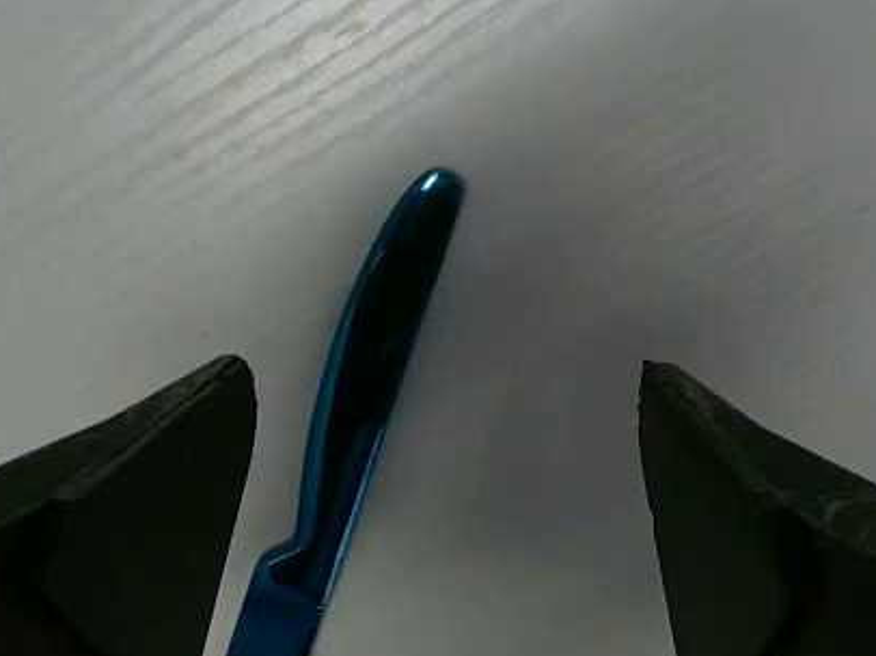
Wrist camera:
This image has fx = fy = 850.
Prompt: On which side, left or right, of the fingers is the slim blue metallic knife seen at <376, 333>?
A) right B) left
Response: B)

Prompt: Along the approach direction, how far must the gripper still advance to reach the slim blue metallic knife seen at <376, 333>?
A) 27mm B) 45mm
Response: A)

